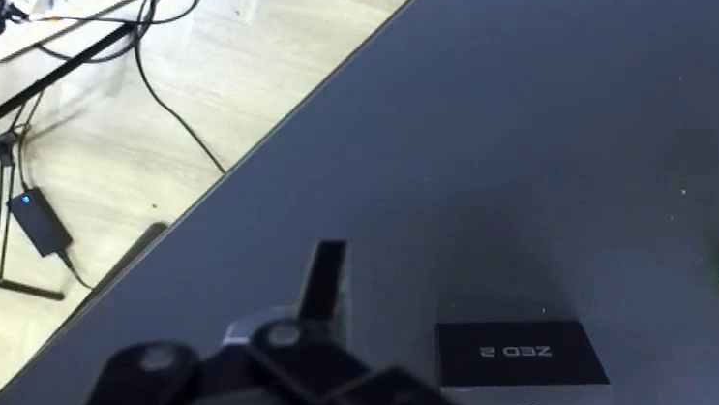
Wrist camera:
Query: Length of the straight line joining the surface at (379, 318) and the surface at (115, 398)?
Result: 39.8 centimeters
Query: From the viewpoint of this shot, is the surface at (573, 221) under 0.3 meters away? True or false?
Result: false
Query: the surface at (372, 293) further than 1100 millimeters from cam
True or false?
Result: false
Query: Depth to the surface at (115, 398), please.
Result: 10.1 centimeters
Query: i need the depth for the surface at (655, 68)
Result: 42.6 centimeters
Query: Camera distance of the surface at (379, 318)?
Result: 49.3 centimeters
